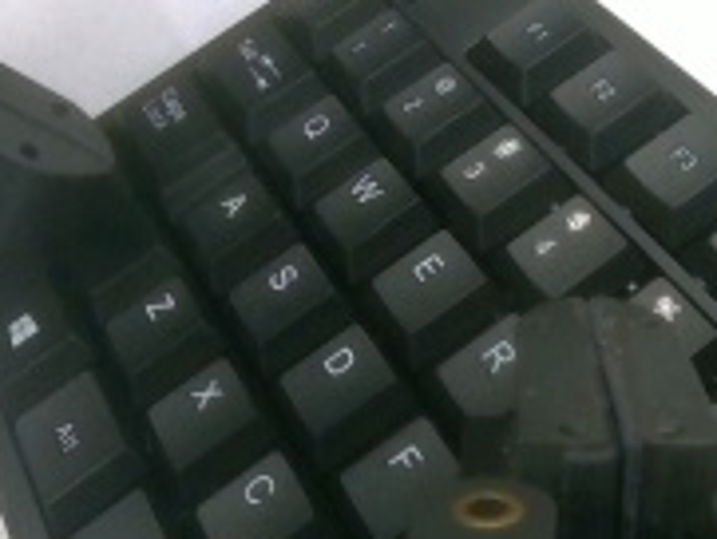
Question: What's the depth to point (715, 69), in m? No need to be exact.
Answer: 0.16 meters.

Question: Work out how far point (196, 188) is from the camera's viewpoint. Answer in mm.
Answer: 157 millimeters.

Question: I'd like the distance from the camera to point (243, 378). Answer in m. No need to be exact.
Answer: 0.13 meters.

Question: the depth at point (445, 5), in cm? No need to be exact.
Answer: 16 centimeters.

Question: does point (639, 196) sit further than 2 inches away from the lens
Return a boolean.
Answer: True

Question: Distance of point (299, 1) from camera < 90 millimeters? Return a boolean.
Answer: False

